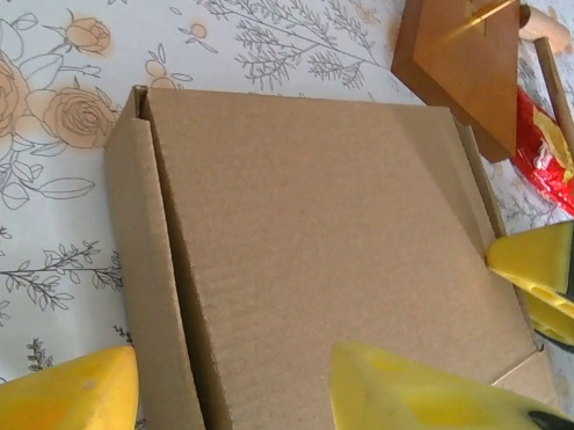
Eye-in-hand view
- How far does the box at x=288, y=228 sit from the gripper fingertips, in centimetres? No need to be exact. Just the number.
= 8
